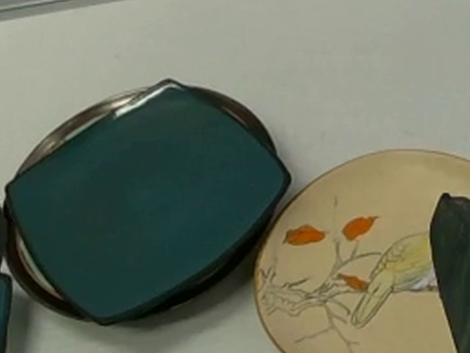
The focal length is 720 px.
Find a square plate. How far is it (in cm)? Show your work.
Position in the image: (139, 204)
Opposite edges: (44, 273), (247, 131)
Span in pixels = √((247 − 44)² + (273 − 131)²) = 248 px
Real span ≈ 18.1 cm
Depth = focal length × real span / span in pixels = 720 × 18.1 / 248 = 52.5 cm
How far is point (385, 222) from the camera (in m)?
0.507
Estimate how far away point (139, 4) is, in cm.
76.2
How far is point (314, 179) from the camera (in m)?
0.556
